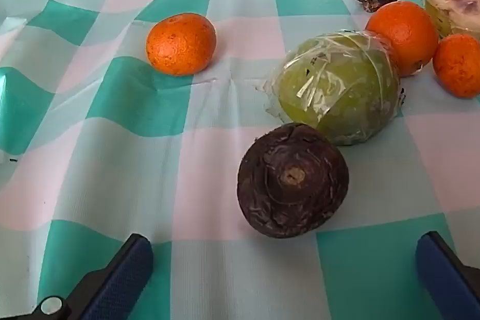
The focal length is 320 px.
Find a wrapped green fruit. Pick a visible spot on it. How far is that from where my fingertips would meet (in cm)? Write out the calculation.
Where the fingertips would meet: pixel (284, 232), depth ≈ 13.1 cm
Wrapped green fruit: pixel (338, 89), depth ≈ 13.1 cm
Ahead = object depth - fingertip depth = 13.1 - 13.1 = 0.0 cm
Right of the fingertips ≈ 2.3 cm
Down from the fingertips ≈ -6.0 cm
Total distance = √(ahead² + right² + down²) = √(0.0² + 2.3² + (-6.0)²) = 6.4 cm
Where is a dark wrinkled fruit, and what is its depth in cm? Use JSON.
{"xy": [293, 180], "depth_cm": 11.0}
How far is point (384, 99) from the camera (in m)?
0.14
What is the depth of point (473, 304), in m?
0.07
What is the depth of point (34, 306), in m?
0.09
